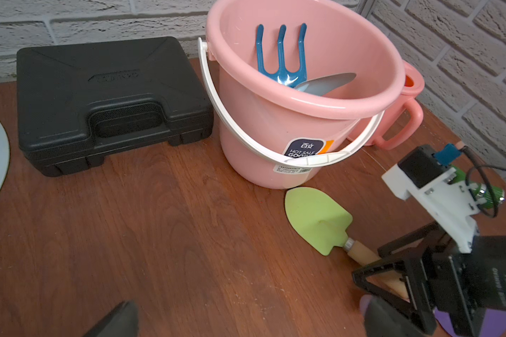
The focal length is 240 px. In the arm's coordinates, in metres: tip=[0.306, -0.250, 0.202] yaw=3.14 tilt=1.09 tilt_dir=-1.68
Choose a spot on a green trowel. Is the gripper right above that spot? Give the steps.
Green trowel: pixel (316, 217)
Where the gripper would land: (216, 331)
Offset right in the picture ≈ 0.134 m
Offset up in the picture ≈ 0.132 m
Picture right, in the arm's axes = (cos(yaw), sin(yaw)) = (cos(3.14), sin(3.14)) = (-1.000, 0.002)
Picture up, in the arm's axes = (-sin(yaw), cos(yaw)) = (-0.002, -1.000)
Move = offset right × picture right + offset up × picture up = 0.134 × (-1.000, 0.002) + 0.132 × (-0.002, -1.000) = (-0.134, -0.132) m
New position = tip + move = (0.306, -0.250) + (-0.134, -0.132) = (0.172, -0.382) m
Length of the move = √((-0.134)² + (-0.132)²) = 0.188 m
Lined up (within 0.02 m)? 0.188 ≥ 0.02, so no
